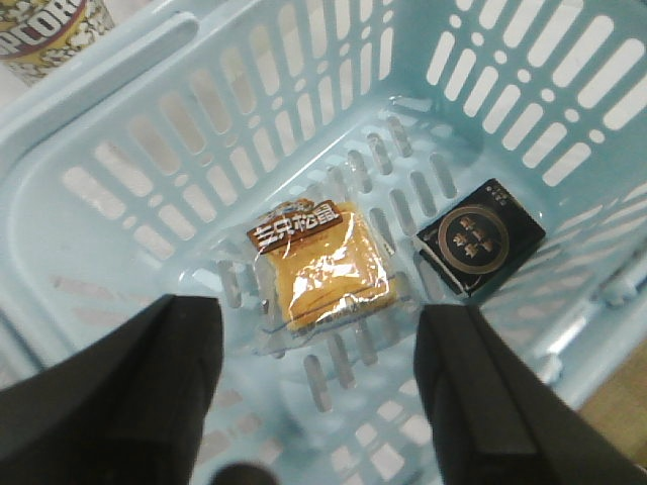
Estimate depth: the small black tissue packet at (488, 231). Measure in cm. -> ~33.9 cm
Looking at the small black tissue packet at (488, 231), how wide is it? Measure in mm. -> ~52 mm
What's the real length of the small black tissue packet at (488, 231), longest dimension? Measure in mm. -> ~74 mm
